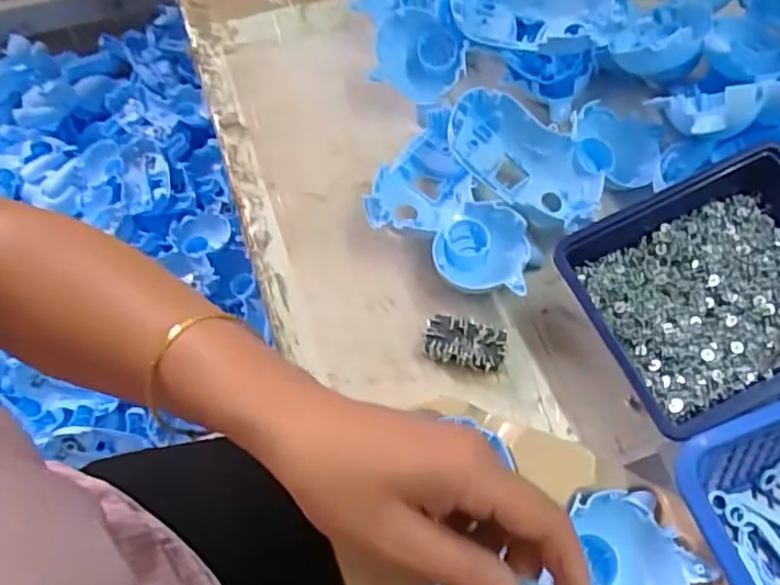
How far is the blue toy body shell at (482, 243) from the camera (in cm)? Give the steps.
Opposite edges: (431, 250), (532, 250)
Physical size ≈ 6.9 cm
Apparent size = 532 - 431 = 101 px
Focal length ≈ 630 px
Distance = focal length · physical size / apparent size = 630 · 6.9 / 101 = 43.0 cm
